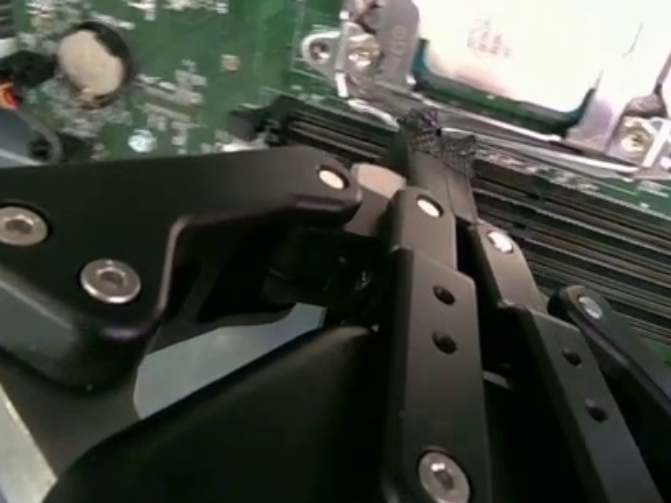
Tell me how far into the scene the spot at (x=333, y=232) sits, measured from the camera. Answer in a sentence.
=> As far as I can tell, the spot at (x=333, y=232) is 4.3 inches from the camera.
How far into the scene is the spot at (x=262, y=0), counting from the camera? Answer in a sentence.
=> The z-distance from the camera to the spot at (x=262, y=0) is 6.5 inches.
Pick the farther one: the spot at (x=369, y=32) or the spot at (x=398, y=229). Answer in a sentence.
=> Out of the spot at (x=369, y=32) and the spot at (x=398, y=229), the one further from the camera is the spot at (x=369, y=32).
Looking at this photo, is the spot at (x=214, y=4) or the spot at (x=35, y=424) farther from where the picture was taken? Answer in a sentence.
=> Ranking the spot at (x=214, y=4) and the spot at (x=35, y=424) by depth, the farther comes out as the spot at (x=214, y=4).
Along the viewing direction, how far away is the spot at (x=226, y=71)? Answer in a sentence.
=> The camera sees the spot at (x=226, y=71) at a depth of 7.2 inches.
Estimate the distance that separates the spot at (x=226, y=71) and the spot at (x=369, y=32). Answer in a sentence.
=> In the real scene, the spot at (x=226, y=71) and the spot at (x=369, y=32) are separated by 1.9 inches, point to point.
